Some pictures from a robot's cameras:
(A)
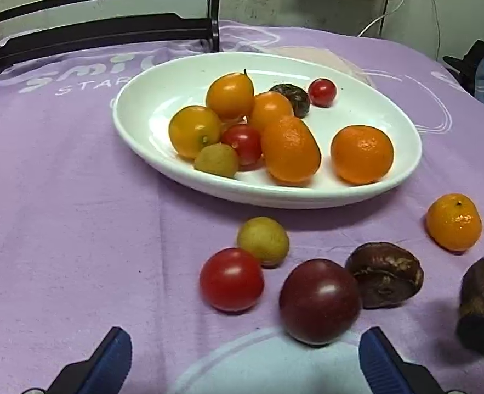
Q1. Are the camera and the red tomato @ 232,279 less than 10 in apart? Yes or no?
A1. Yes

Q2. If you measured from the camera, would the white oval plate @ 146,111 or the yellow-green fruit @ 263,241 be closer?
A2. yellow-green fruit

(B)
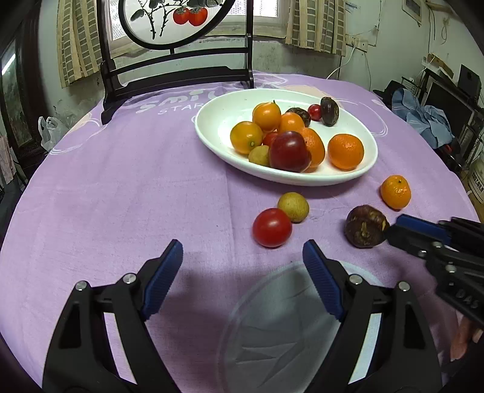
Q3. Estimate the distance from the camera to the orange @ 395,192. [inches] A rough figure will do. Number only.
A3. 6

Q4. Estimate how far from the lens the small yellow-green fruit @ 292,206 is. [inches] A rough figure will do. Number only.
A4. 6

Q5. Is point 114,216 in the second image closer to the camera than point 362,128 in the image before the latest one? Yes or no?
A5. Yes

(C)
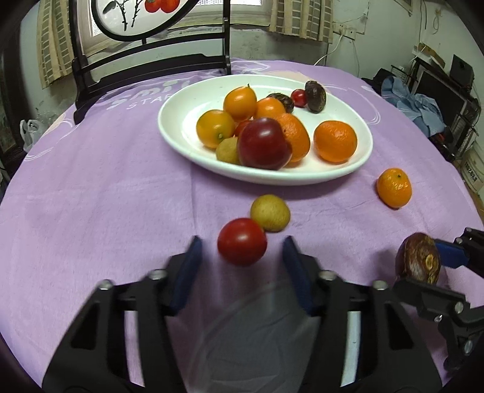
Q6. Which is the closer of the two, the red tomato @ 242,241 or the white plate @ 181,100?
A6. red tomato

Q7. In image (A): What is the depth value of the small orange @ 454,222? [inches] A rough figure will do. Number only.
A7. 8

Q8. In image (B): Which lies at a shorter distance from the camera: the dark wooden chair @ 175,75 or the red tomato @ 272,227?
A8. red tomato

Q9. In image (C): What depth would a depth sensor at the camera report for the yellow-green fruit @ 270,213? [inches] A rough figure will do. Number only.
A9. 5

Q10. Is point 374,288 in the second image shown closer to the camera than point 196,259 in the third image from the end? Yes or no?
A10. Yes

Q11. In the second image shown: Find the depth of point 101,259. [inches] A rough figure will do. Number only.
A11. 5

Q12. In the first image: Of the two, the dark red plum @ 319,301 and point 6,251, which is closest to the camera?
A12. dark red plum @ 319,301

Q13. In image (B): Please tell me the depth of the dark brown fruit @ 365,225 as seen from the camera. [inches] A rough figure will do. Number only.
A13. 5

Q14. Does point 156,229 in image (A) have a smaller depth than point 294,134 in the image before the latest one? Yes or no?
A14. No

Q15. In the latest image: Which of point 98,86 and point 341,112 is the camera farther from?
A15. point 98,86

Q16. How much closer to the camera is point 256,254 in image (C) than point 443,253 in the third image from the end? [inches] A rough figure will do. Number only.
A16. 4

